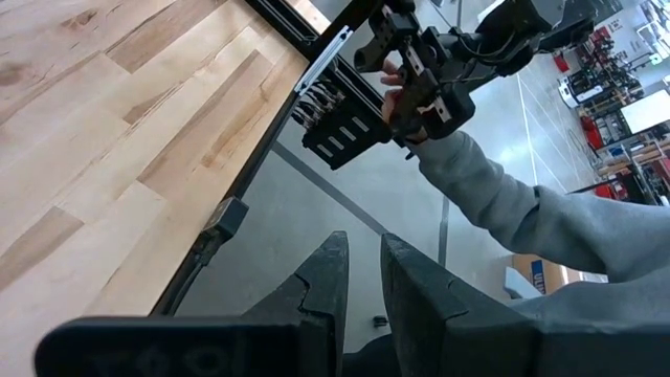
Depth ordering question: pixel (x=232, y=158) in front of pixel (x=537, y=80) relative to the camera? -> Yes.
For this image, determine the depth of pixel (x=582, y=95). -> 5.53 metres from the camera.
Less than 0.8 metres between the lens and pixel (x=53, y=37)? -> Yes.
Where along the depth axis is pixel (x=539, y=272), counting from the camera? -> Estimated at 2.78 metres.
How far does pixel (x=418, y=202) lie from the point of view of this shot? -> About 2.36 metres from the camera.
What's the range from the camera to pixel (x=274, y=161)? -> Somewhere near 1.65 metres.
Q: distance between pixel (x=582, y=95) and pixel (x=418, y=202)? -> Just about 5.00 metres.
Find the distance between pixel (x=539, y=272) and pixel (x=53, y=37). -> Best guess: 3.24 metres.
